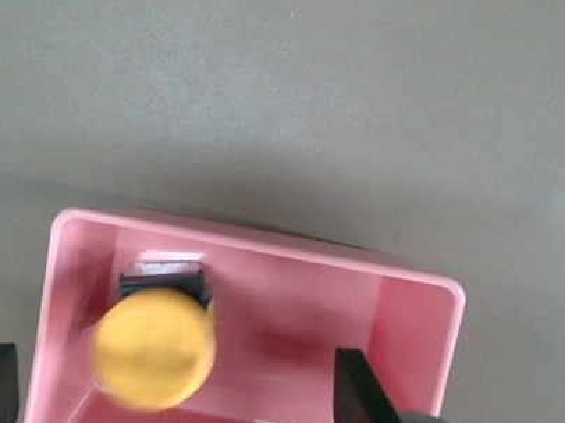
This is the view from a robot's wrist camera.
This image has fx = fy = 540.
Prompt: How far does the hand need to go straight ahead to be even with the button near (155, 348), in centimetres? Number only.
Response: 1.6

